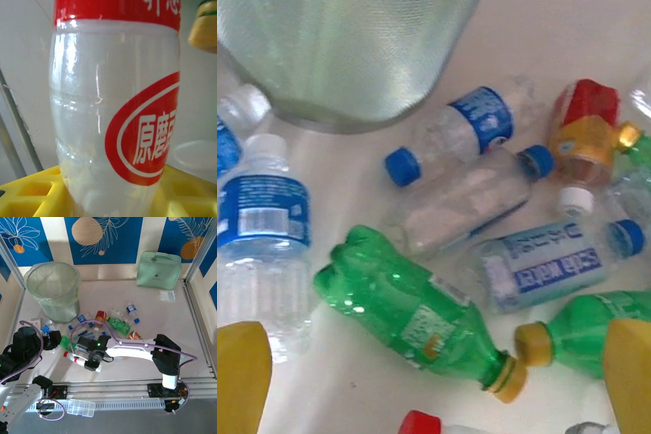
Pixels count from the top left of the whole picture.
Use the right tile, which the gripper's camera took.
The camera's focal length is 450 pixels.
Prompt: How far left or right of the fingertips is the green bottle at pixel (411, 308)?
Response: Probably 0.6 inches to the left.

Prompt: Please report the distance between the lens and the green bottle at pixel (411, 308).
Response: I'd estimate 11.6 inches.

